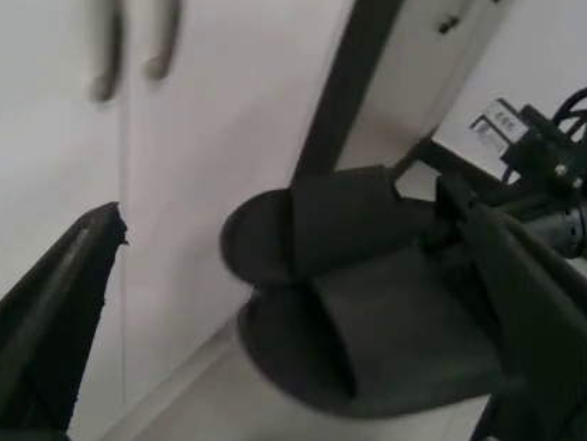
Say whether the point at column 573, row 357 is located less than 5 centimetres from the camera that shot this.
Nope
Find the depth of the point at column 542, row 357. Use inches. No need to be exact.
It's about 4 inches away.
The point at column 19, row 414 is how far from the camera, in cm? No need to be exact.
The depth is 7 centimetres.
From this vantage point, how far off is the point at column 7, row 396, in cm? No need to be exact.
Looks like 7 centimetres.
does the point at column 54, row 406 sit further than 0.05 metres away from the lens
Yep
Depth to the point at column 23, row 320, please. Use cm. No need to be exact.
About 8 centimetres from the camera.
